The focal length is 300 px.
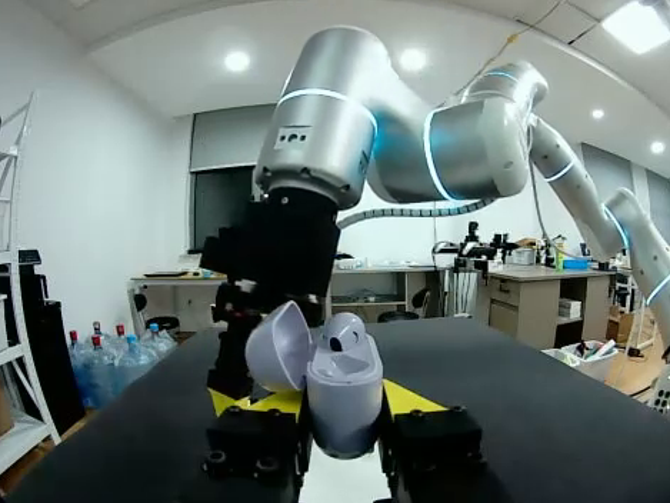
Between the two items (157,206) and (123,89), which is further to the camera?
(157,206)

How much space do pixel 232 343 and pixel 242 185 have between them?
3091mm

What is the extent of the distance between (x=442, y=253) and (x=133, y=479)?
251.4cm

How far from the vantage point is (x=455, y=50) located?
76.08 inches

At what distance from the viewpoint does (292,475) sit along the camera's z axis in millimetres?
61

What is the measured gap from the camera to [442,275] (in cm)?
255.3

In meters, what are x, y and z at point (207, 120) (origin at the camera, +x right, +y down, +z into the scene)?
(-1.428, -1.482, 2.945)

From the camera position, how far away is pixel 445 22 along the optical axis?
159.9 cm

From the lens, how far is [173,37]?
156.4cm

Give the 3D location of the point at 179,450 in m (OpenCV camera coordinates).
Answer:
(-0.156, 0.192, 0.218)

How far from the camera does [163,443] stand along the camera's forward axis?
8.87 inches

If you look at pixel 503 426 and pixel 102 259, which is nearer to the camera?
pixel 503 426

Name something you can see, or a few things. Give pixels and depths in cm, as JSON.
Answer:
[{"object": "open case", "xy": [343, 392], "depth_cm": 8.7}]

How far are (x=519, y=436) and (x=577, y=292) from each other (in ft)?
7.080

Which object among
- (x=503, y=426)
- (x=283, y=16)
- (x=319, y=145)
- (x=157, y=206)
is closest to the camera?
(x=319, y=145)

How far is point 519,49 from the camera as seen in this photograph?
5.542ft

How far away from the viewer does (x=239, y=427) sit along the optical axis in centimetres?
7.0
